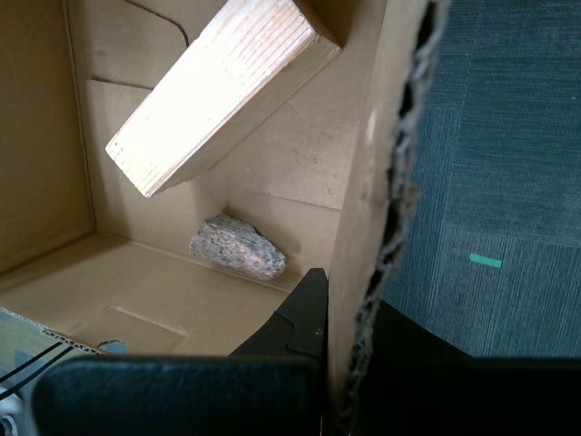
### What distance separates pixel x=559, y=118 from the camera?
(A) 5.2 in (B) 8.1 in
(B) 8.1 in

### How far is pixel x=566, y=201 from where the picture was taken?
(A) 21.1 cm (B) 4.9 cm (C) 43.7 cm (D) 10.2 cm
(A) 21.1 cm

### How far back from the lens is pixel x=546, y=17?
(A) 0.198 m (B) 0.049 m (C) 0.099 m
(A) 0.198 m

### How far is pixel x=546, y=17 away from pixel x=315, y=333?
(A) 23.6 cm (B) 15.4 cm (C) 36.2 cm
(A) 23.6 cm

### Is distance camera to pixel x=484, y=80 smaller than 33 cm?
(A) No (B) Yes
(B) Yes

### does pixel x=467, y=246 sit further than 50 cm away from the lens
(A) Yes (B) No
(B) No

